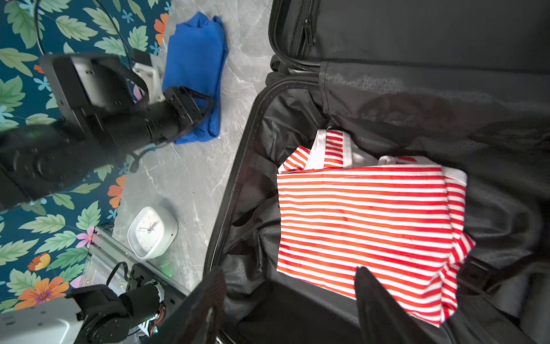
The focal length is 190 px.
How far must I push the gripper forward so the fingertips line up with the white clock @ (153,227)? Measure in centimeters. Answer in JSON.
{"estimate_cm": 26.2}

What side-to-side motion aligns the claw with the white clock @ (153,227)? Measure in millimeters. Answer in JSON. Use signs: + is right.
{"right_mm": -287}

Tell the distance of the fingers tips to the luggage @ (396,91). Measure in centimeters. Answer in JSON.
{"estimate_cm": 19.2}

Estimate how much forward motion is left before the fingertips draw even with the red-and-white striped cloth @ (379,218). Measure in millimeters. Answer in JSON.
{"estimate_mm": 122}

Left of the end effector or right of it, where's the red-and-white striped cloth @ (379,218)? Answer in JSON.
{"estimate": "right"}

